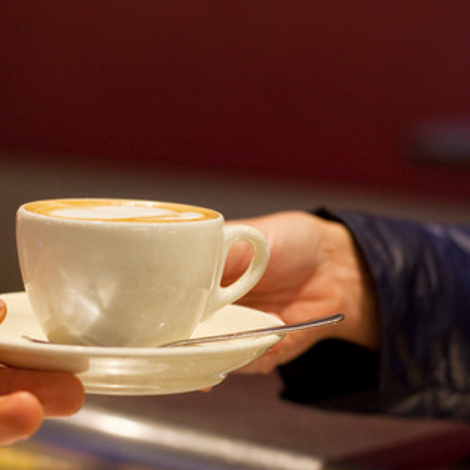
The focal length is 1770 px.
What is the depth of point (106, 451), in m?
1.12
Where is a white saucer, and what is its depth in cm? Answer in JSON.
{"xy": [131, 360], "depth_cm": 78.2}
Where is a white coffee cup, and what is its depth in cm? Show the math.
Pixel: (130, 269)
Edges: (20, 266), (264, 269)
Apparent size = √((264 - 20)² + (269 - 266)²) = 244 px
Real size ≈ 11.7 cm
Distance from the camera = focal length × real size / apparent size = 1770 × 11.7 / 244 = 84.9 cm
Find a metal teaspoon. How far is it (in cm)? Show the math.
Pixel: (237, 335)
Edges: (26, 338), (344, 317)
Apparent size = √((344 - 26)² + (338 - 317)²) = 319 px
Real size ≈ 15.0 cm
Distance from the camera = focal length × real size / apparent size = 1770 × 15.0 / 319 = 83.2 cm
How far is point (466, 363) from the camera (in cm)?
105.9
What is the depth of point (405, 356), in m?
1.03
